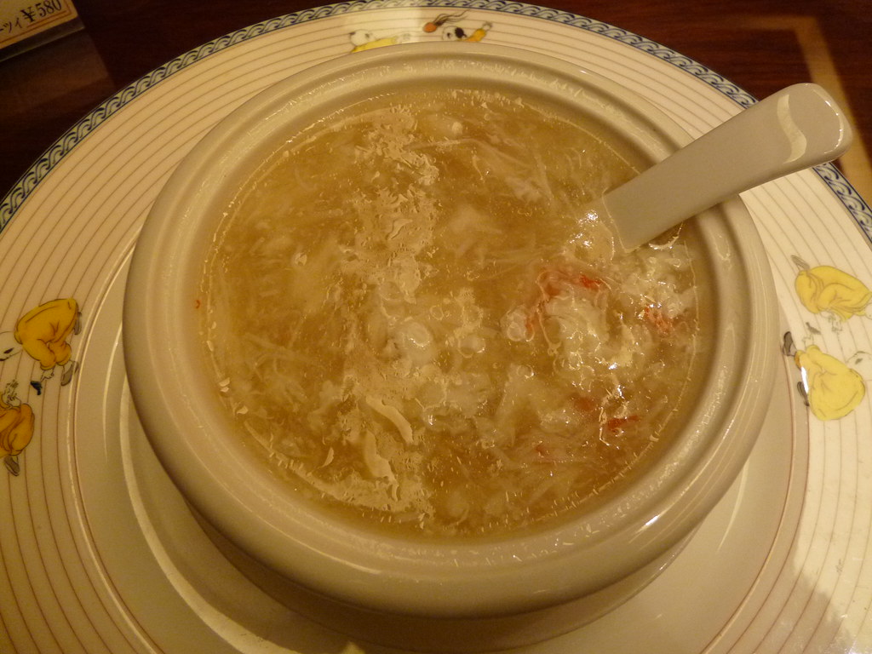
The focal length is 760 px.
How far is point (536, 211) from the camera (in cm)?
20.2
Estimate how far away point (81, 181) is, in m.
0.228
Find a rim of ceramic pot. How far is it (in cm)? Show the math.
Location: (369, 550)
Edge pixels: (129, 294), (751, 445)
Size in pixels = √((751 − 129)² + (445 − 294)²) = 640 px
Actual size ≈ 13.7 cm
Depth = focal length × actual size ÷ size in pixels = 760 × 13.7 ÷ 640 = 16.3 cm
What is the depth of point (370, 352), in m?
0.179
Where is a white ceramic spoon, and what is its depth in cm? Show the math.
Location: (729, 162)
Edge pixels: (601, 217), (839, 107)
Size in pixels = √((839 − 601)² + (217 − 107)²) = 262 px
Actual size ≈ 6.1 cm
Depth = focal length × actual size ÷ size in pixels = 760 × 6.1 ÷ 262 = 17.7 cm
